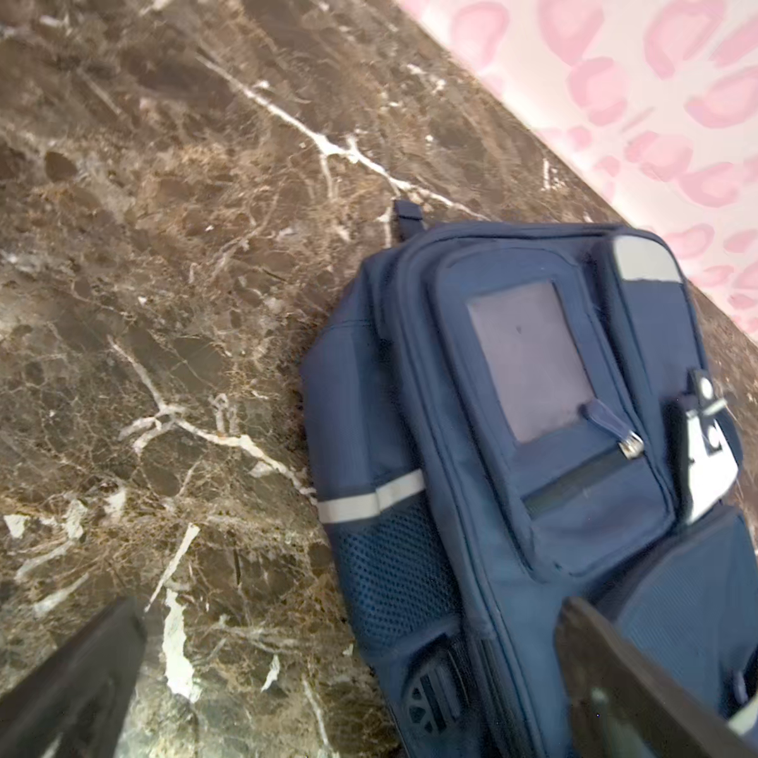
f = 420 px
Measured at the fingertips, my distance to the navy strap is 31 centimeters.
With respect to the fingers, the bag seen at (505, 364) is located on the right.
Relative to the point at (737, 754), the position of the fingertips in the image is higher.
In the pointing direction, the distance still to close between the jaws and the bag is 15 centimeters.
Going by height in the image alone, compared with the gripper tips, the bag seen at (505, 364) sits higher.
